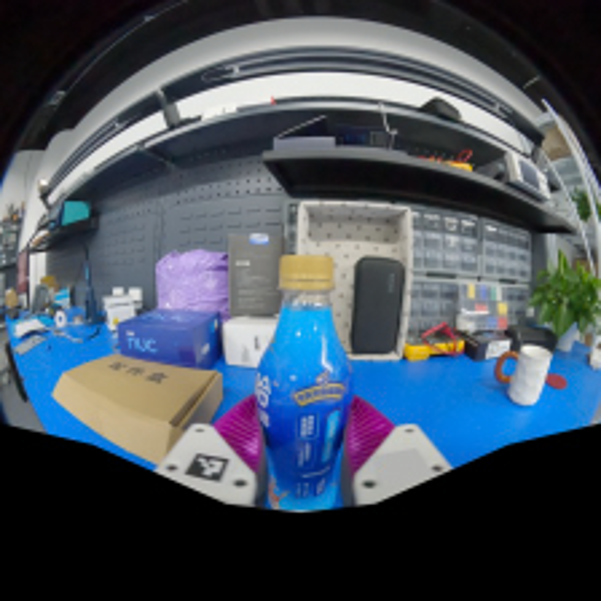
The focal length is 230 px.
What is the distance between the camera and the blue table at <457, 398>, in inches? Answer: 12.2 in.
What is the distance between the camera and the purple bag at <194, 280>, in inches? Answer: 21.2 in.
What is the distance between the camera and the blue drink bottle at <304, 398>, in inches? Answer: 3.9 in.
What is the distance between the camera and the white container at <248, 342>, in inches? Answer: 18.4 in.
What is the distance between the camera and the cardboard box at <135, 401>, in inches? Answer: 7.6 in.
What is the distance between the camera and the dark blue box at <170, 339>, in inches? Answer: 14.3 in.
